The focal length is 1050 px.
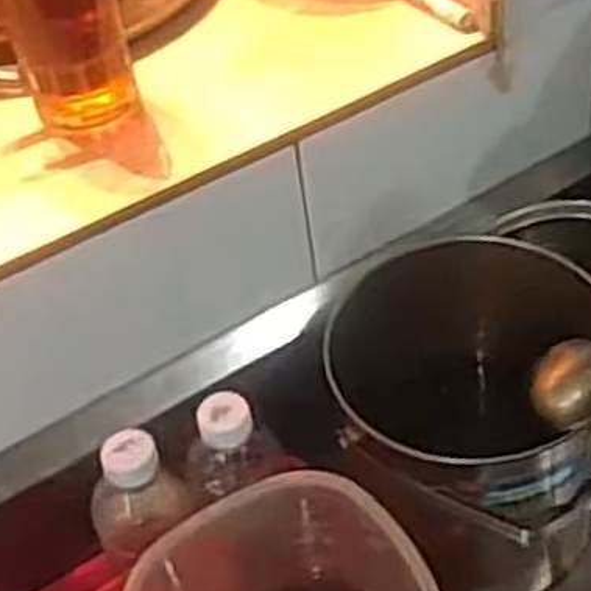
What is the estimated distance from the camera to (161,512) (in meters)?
0.681

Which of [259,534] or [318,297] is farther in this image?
[318,297]

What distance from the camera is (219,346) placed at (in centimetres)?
80.8

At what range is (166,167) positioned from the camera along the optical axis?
2.345 feet

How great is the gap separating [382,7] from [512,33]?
0.343 ft

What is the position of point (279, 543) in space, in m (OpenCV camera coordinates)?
(-0.009, 0.161, 0.689)

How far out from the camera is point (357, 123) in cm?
78.8

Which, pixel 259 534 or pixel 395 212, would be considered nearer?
pixel 259 534

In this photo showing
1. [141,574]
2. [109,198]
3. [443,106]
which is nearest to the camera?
[141,574]

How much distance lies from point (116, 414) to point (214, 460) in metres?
0.123

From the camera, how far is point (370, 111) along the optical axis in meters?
0.786

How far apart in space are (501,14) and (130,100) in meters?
0.280

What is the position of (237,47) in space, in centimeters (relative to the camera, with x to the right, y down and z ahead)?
(-4.3, -19.1, 81.2)

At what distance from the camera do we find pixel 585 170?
930 millimetres

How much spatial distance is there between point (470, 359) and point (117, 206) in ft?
0.950

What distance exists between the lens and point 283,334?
31.31 inches

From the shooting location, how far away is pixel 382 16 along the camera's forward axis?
81.1cm

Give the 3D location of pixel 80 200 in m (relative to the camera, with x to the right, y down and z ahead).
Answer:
(-0.142, -0.064, 0.717)

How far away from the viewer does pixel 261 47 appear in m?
0.808

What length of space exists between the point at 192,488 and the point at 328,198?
244 millimetres

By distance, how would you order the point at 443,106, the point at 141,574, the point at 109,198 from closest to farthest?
the point at 141,574 < the point at 109,198 < the point at 443,106

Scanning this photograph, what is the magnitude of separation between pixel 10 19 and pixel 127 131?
106mm
